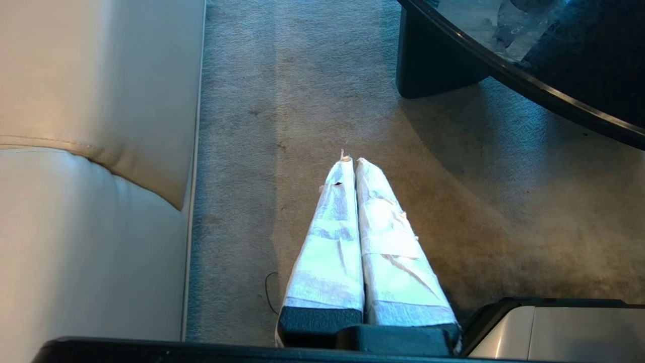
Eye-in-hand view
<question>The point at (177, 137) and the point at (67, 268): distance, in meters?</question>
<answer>About 0.250 meters.</answer>
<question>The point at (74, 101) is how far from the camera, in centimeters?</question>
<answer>About 30.8 centimeters.</answer>
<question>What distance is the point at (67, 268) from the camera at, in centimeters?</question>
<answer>About 26.9 centimeters.</answer>
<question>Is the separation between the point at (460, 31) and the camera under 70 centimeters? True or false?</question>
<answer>True.</answer>
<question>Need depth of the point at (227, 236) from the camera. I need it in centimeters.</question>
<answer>About 68.3 centimeters.</answer>
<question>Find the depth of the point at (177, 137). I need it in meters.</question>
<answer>About 0.475 meters.</answer>
